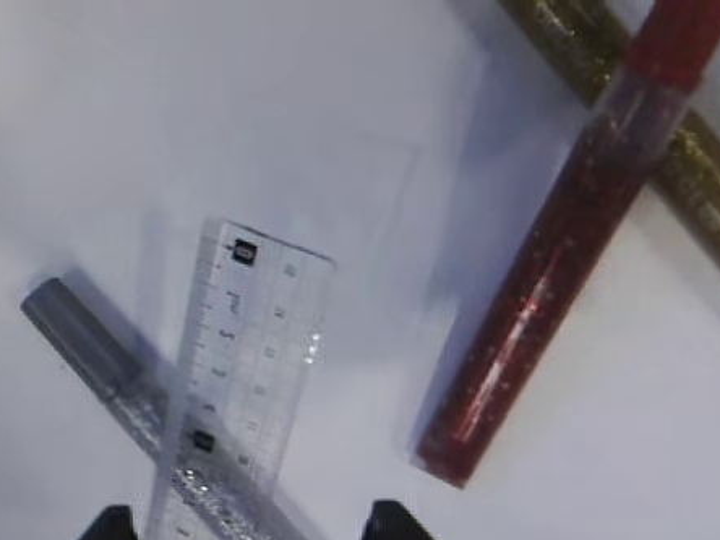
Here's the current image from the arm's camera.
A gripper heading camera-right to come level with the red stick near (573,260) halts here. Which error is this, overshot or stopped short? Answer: stopped short
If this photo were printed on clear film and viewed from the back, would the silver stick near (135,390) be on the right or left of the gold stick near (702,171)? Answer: right
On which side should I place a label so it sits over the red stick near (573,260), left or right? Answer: right
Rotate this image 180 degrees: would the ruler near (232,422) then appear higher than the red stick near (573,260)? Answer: yes
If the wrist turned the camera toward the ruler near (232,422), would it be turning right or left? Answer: left
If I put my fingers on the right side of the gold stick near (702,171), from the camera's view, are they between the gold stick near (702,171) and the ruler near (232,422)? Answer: no
